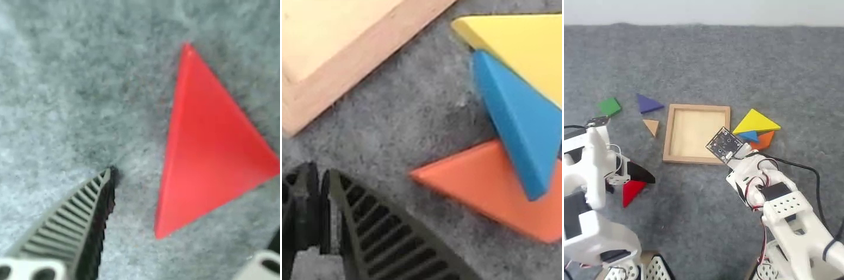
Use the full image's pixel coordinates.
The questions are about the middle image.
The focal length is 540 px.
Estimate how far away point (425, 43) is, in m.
0.17
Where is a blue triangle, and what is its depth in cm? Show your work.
Position in the image: (518, 123)
Edge pixels: (496, 129), (553, 102)
Size in pixels = √((553 − 496)² + (129 − 102)²) = 63 px
Real size ≈ 1.9 cm
Distance from the camera = focal length × real size ÷ size in pixels = 540 × 1.9 ÷ 63 = 16.3 cm
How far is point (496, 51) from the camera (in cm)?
16.6
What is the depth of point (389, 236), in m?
0.11
